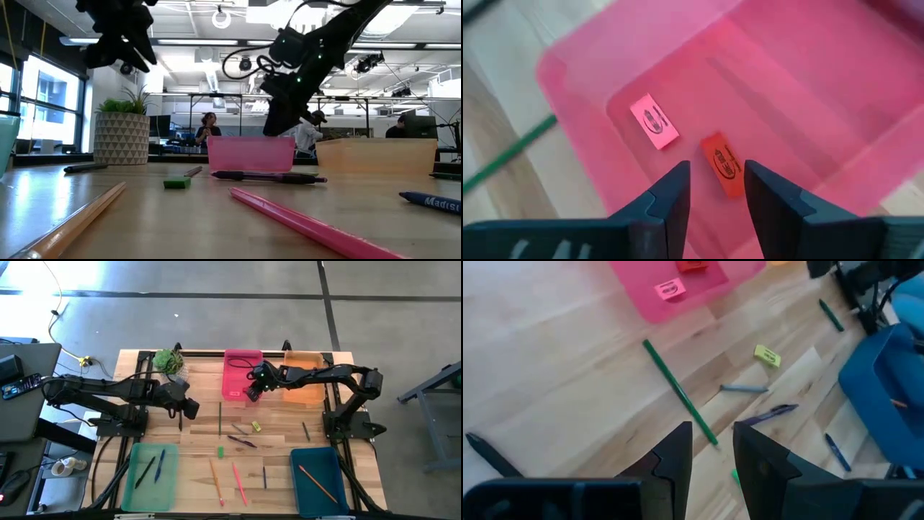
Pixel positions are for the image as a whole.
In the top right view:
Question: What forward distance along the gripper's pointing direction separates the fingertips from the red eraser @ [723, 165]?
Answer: 6.0 centimeters.

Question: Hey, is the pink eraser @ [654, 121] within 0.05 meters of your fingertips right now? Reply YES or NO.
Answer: NO.

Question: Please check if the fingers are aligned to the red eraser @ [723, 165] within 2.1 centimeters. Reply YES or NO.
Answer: NO.

